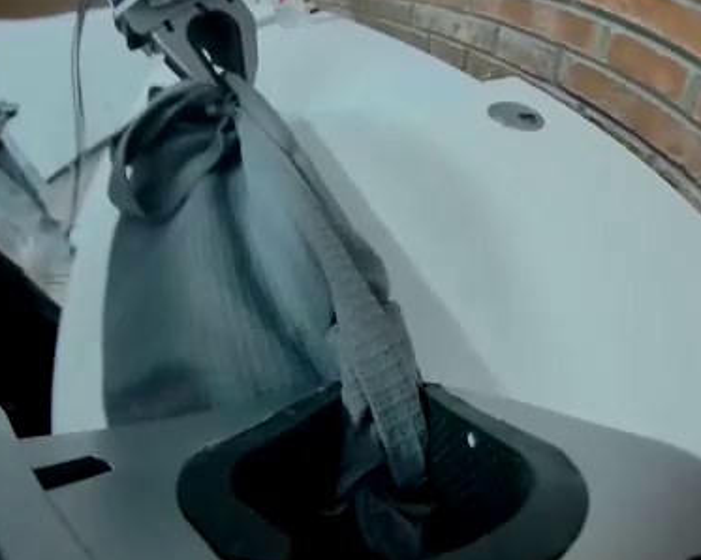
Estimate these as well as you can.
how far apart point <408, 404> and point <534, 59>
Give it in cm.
48.1 centimeters
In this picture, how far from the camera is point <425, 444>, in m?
0.090 meters
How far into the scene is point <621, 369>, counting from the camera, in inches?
4.9 inches
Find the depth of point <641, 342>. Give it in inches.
5.0 inches
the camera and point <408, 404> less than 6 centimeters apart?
no
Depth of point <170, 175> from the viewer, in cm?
18.8 centimeters
